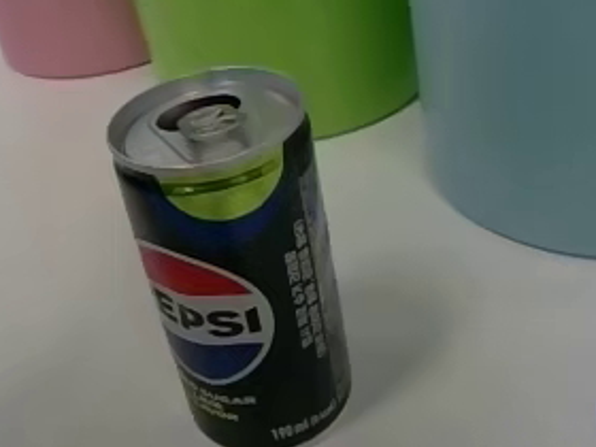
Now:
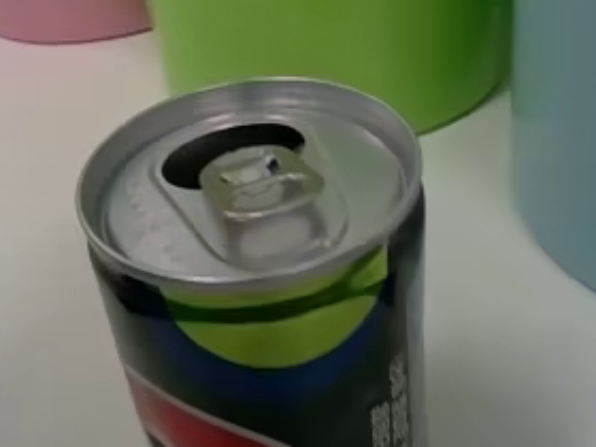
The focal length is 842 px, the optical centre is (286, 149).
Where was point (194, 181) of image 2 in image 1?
[174, 127]
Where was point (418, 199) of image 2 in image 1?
[303, 121]
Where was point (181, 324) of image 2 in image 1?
[169, 197]
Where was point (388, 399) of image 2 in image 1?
[295, 248]
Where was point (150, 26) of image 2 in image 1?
[147, 58]
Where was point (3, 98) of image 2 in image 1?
[31, 123]
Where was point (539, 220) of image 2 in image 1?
[442, 179]
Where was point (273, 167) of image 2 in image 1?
[220, 115]
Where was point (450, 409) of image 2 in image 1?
[371, 307]
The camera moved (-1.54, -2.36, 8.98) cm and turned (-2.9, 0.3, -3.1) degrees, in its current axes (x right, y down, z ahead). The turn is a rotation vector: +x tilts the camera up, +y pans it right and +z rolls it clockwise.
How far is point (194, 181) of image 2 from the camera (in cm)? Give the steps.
Same point in image 1: (174, 127)
Lens distortion: small
With the camera's turn undone = (174, 127) rotated by (2.9, -0.3, 3.1) degrees = (172, 78)
Shift in y = 78 - 181 = -103 px
Pixels from centre = 78 - 149 = -71 px
Depth = (focal length * move down - pixels from centre * move ahead) / shift = (842 * (-2.36) - (-71) * 8.98) / (-103) = (-1987.12 - (-637.58)) / (-103) = -1349.54 / (-103) = 13.1 cm
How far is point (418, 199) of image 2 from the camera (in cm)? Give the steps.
Same point in image 1: (303, 121)
Lens distortion: small
With the camera's turn undone = (303, 121) rotated by (2.9, -0.3, 3.1) degrees = (301, 79)
Shift in y = 79 - 199 = -120 px
Pixels from centre = 79 - 149 = -70 px
Depth = (focal length * move down - pixels from centre * move ahead) / shift = (842 * (-2.36) - (-70) * 8.98) / (-120) = (-1987.12 - (-628.6)) / (-120) = -1358.52 / (-120) = 11.3 cm
